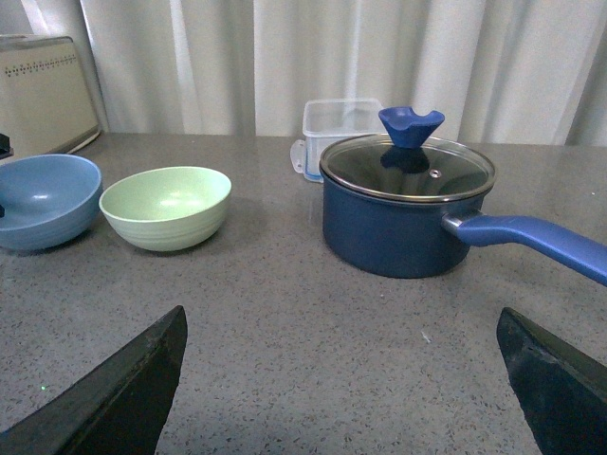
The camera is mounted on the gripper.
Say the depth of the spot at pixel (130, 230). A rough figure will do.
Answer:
36 cm
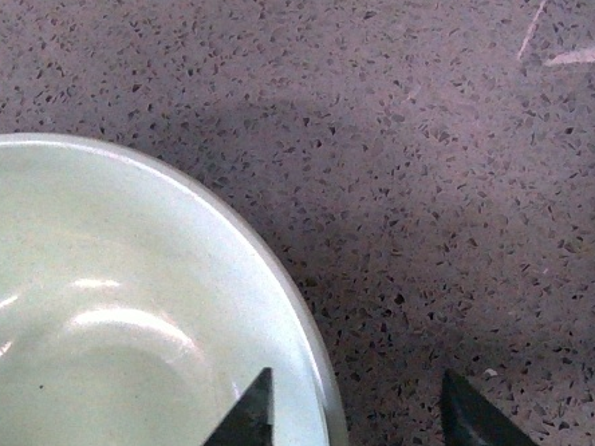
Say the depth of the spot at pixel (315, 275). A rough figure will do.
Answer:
15 cm
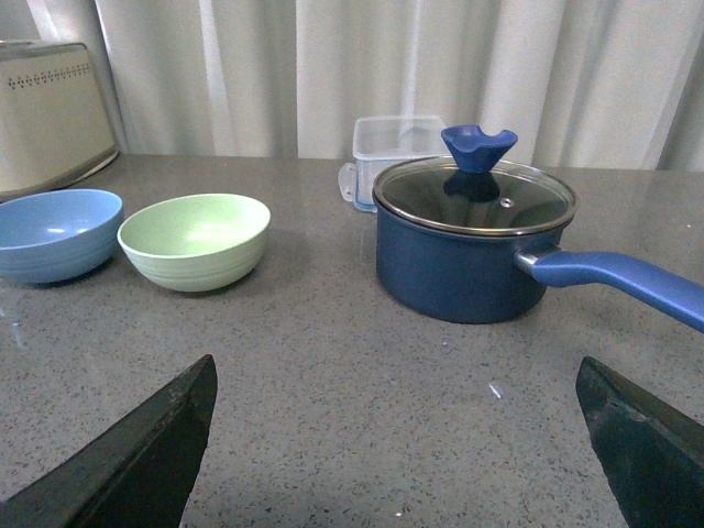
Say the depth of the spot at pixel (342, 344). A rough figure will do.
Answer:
34 cm
